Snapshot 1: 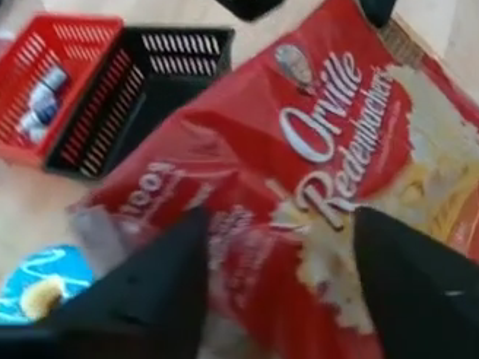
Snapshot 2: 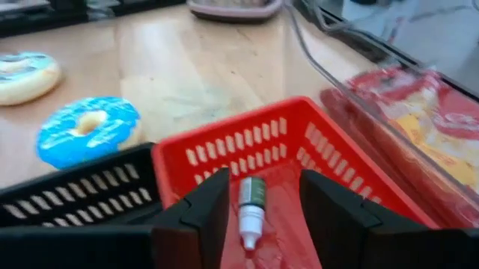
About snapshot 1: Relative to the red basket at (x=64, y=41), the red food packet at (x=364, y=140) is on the right in the image.
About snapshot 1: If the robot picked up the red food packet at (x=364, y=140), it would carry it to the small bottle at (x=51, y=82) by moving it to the left in the frame.
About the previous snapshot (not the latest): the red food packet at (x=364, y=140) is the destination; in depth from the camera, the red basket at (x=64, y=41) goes closer
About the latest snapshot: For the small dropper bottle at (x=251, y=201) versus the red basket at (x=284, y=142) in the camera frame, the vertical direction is down.
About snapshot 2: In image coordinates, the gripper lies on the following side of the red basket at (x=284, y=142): left.
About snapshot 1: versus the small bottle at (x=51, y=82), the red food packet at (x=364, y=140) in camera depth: closer
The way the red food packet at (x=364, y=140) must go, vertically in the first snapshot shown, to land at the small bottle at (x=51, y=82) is up.
